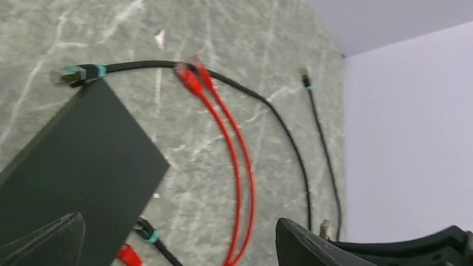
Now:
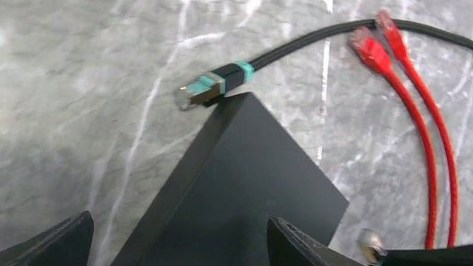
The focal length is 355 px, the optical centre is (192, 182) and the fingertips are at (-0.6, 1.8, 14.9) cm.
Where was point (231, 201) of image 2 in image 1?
[86, 142]
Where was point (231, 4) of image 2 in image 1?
[93, 28]
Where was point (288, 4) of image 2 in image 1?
[133, 38]
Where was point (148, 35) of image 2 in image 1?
[35, 33]
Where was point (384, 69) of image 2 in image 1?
[198, 92]
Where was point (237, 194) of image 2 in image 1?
[91, 138]
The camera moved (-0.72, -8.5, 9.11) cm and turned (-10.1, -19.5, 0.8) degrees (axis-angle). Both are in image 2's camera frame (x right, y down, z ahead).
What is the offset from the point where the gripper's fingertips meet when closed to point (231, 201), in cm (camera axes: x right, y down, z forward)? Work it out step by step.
In image 1: (86, 142)
Lens distortion: small
Without the rotation = (86, 142) rotated by (10.1, 19.5, -0.8) degrees = (208, 80)
Shift in y = 80 - 201 = -121 px
Pixels from centre = 80 - 182 = -102 px
Depth = (focal length * move down - pixels from centre * move ahead) / shift = (355 * (-8.5) - (-102) * 9.11) / (-121) = (-3017.5 - (-929.22)) / (-121) = -2088.28 / (-121) = 17.3 cm
Right of the camera = (x - centre x) * depth / focal length = (231 - 192) * 17.3 / 355 = 1.9 cm
Down from the camera = (y - centre y) * depth / focal length = (201 - 182) * 17.3 / 355 = 0.9 cm
From the fingertips = (right, down, depth) - fingertips = (1.9, 0.9, 17.3) - (-0.6, 1.8, 14.9) = (2.5, -0.9, 2.4) cm
Between the fingers? no
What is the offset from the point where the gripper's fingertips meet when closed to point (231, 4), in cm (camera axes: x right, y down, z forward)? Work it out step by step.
In image 1: (93, 28)
Lens distortion: small
Without the rotation = (93, 28) rotated by (10.1, 19.5, -0.8) degrees = (210, -45)
Shift in y = -45 - 4 = -49 px
Pixels from centre = -45 - 182 = -227 px
Depth = (focal length * move down - pixels from centre * move ahead) / shift = (355 * (-8.5) - (-227) * 9.11) / (-49) = (-3017.5 - (-2067.97)) / (-49) = -949.53 / (-49) = 19.4 cm
Right of the camera = (x - centre x) * depth / focal length = (231 - 192) * 19.4 / 355 = 2.1 cm
Down from the camera = (y - centre y) * depth / focal length = (4 - 182) * 19.4 / 355 = -9.7 cm
From the fingertips = (right, down, depth) - fingertips = (2.1, -9.7, 19.4) - (-0.6, 1.8, 14.9) = (2.7, -11.5, 4.5) cm
Between the fingers? no
